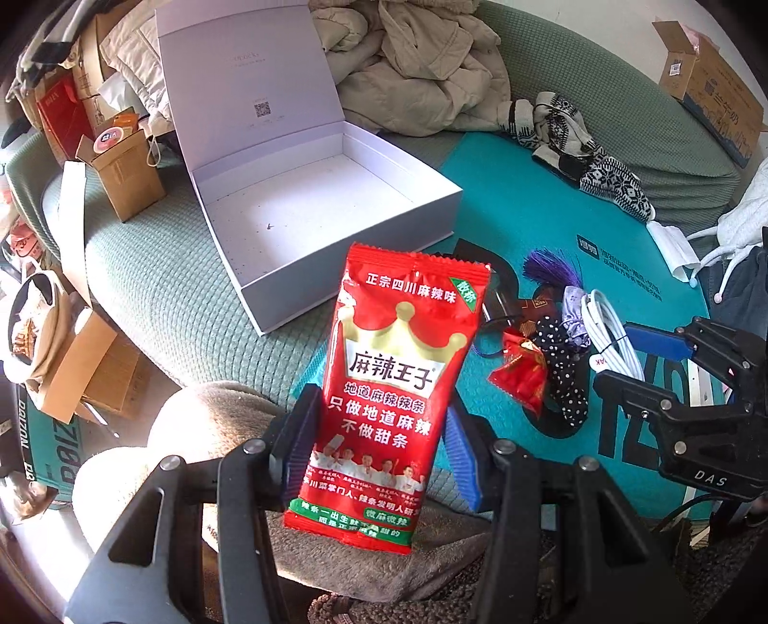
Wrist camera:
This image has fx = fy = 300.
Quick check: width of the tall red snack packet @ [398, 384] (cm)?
roughly 4.7 centimetres

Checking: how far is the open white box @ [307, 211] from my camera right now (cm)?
roughly 37.8 centimetres

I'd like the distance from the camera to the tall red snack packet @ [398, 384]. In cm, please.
roughly 10.4 centimetres

